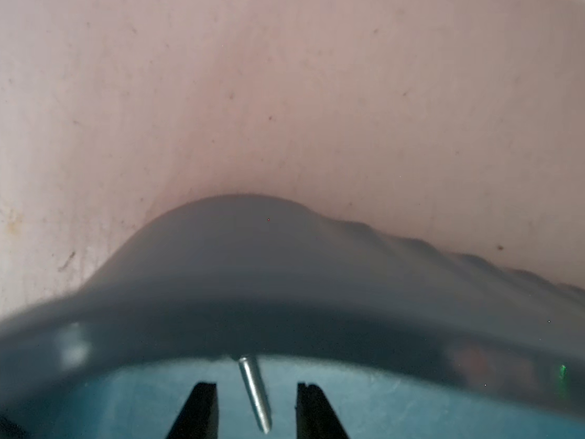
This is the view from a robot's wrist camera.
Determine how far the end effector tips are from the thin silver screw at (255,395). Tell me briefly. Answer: Roughly 0.020 m.
